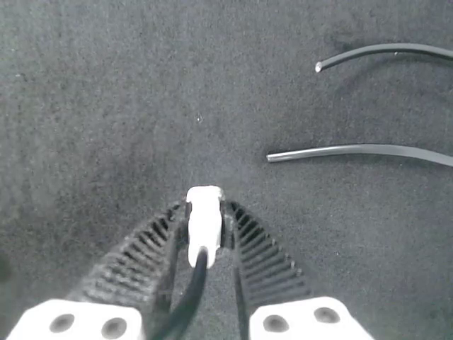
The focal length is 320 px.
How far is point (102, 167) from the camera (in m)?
0.18
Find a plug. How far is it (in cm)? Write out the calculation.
Pixel: (204, 229)
Edge pixels: (188, 226), (221, 227)
Size in pixels = sqrt((221 - 188)^2 + (227 - 226)^2) = 33 px
True size ≈ 1.2 cm
Depth = focal length * true size / size in pixels = 320 * 1.2 / 33 = 11.6 cm
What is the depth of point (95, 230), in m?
0.19
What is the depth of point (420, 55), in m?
0.16
